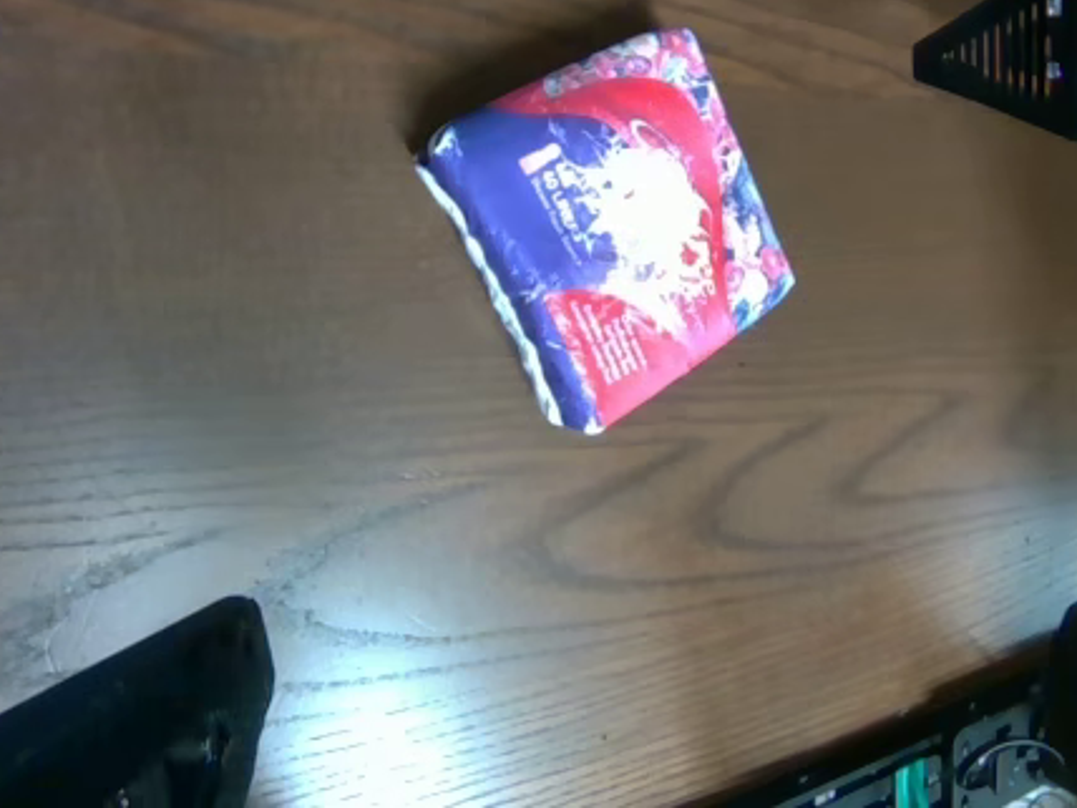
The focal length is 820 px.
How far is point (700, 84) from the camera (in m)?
0.342
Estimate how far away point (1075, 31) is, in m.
0.279
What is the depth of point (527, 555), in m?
0.387
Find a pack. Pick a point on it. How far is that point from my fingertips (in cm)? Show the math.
Where the fingertips would meet: pixel (646, 646), depth: about 9.5 cm
Pack: pixel (607, 222), depth: about 32.5 cm
Forward = object depth - fingertip depth = 32.5 - 9.5 = 23.0 cm
Right of the fingertips: about -1.8 cm
Down from the fingertips: about -8.7 cm
Distance = sqrt(forward^2 + right^2 + down^2) = sqrt(23.0^2 + (-1.8)^2 + (-8.7)^2) = 24.7 cm
